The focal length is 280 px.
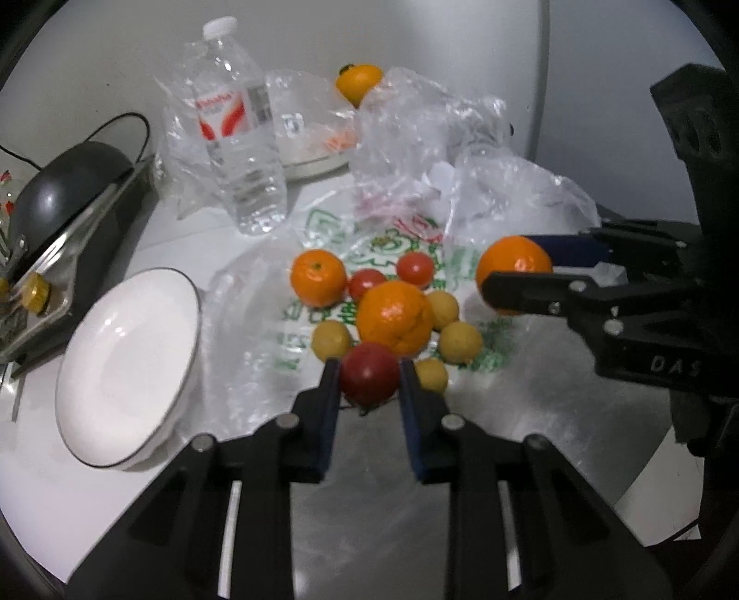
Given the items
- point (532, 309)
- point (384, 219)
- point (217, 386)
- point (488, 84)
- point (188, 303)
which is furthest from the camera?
point (488, 84)

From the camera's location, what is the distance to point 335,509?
111mm

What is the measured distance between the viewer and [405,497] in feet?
0.37

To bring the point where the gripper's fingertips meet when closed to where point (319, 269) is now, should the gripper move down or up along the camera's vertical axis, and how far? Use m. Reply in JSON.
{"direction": "up", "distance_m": 0.053}

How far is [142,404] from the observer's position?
0.470 ft

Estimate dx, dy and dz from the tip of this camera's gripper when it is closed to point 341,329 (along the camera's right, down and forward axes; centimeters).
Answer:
(-1.5, -1.7, 3.2)

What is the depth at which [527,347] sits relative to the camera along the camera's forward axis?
0.16 m

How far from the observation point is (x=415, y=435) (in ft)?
0.25

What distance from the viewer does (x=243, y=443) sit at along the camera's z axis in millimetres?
69

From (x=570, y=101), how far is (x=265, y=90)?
530 millimetres

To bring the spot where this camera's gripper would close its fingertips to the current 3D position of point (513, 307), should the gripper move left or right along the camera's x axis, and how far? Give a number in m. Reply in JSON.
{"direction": "right", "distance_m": 0.066}

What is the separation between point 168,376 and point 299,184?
279 mm

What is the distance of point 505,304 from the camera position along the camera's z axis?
119mm

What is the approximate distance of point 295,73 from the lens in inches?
10.36

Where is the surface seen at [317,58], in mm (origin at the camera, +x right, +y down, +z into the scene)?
(-99, -473, 402)

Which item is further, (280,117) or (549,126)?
(549,126)

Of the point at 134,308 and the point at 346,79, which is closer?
the point at 134,308

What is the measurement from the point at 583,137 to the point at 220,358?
639 mm

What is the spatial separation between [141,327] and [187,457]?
7.87 inches

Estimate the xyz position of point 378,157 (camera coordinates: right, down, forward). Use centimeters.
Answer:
(0.9, -12.6, 23.1)

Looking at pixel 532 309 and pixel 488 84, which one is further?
pixel 488 84

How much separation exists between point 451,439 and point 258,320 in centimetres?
14.6

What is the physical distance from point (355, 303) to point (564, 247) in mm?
143

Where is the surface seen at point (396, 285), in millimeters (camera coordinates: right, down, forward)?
(16, -7, 155)

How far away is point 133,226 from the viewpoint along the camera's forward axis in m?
0.34

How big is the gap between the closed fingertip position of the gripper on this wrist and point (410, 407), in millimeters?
44

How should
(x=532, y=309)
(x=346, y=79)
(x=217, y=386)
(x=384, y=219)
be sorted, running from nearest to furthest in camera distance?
(x=532, y=309)
(x=217, y=386)
(x=384, y=219)
(x=346, y=79)
